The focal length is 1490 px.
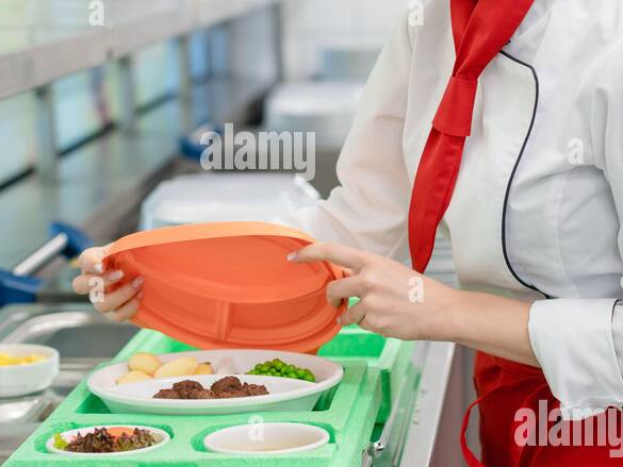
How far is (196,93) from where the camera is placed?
5.14 metres

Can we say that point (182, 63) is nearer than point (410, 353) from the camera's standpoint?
No

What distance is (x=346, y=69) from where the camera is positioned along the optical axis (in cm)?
526

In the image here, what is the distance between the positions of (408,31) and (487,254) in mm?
310

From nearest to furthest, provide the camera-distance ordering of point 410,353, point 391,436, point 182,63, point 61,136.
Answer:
point 391,436
point 410,353
point 61,136
point 182,63

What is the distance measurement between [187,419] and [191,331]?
8.7 inches

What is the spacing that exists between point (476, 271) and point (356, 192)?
257mm

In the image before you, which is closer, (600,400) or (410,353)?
(600,400)

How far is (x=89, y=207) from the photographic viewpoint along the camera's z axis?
3090 millimetres

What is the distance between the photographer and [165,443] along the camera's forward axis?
1.50m

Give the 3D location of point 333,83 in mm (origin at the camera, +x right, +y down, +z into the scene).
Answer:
(75, -505, 5012)

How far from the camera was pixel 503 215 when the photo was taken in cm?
156

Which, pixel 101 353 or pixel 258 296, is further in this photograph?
pixel 101 353

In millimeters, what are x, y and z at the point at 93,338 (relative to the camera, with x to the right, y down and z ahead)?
(-333, 161, 2269)

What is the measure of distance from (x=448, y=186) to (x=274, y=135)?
7.70 ft

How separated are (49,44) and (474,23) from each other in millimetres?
711

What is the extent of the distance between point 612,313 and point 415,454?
0.30 meters

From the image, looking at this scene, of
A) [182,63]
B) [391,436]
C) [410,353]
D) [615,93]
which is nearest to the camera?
[615,93]

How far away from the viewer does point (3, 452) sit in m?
1.71

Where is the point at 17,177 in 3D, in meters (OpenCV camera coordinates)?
(-0.69, -0.13, 3.49)

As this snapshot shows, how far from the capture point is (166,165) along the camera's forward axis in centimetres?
375

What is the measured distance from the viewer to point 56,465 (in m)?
1.43

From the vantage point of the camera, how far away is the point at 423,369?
2.07 metres
